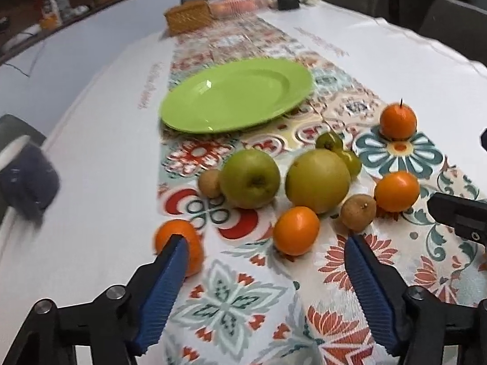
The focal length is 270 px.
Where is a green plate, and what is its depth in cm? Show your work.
Location: (238, 95)
Opposite edges: (160, 115), (311, 75)
Span in pixels = sqrt((311 - 160)**2 + (115 - 75)**2) = 156 px
True span ~ 21.3 cm
Distance = focal length * true span / span in pixels = 270 * 21.3 / 156 = 36.9 cm
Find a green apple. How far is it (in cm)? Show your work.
Location: (250, 179)
Opposite edges: (249, 149), (249, 208)
Span in pixels = 208 - 149 = 59 px
True span ~ 4.7 cm
Distance = focal length * true span / span in pixels = 270 * 4.7 / 59 = 21.5 cm
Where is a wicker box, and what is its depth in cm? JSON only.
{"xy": [188, 16], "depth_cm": 83.5}
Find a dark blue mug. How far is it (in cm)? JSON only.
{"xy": [32, 167], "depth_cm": 25.0}
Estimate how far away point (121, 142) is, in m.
0.358
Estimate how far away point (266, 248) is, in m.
0.200
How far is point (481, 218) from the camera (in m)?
0.096
